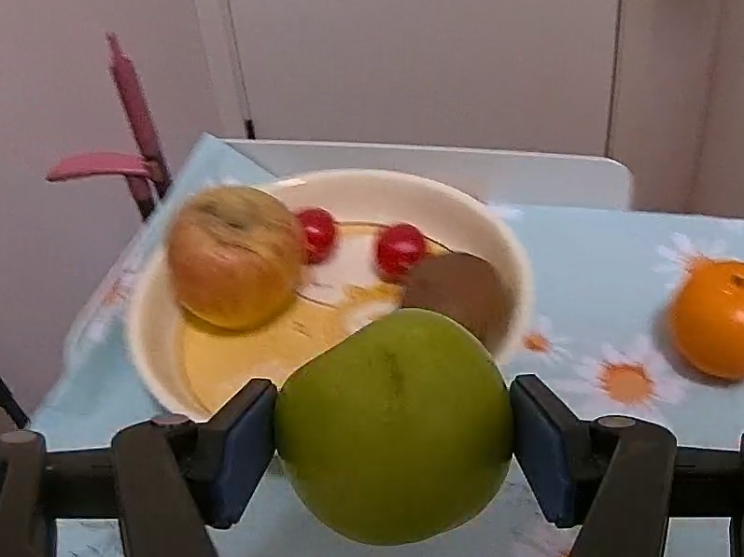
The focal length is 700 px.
Input: If the camera were focused on the red-yellow apple located at (234,271), would switching to the green apple located at (393,429) mean focusing nearer?
Output: yes
Input: Mirror the photo across its vertical centre line. From the red-yellow apple located at (234,271), which way is the kiwi now, left or right?
Output: left
Input: With +z pointing forward from the camera, does the green apple located at (393,429) have the greater z coordinate compared with the red-yellow apple located at (234,271)?
Output: no
Input: After rotating the frame by 180°, which direction from the red-yellow apple located at (234,271), left or right, would you look to find the green apple located at (393,429)?
Output: left
Input: To move the cream bowl located at (498,233) toward the middle of the image, do I slide it right or left?
Output: left
Input: Suppose a robot must pull the cream bowl located at (498,233), not push it, so it lines up with the image centre. Which side of the cream bowl located at (498,233) should the gripper hold, left or right?
Output: left
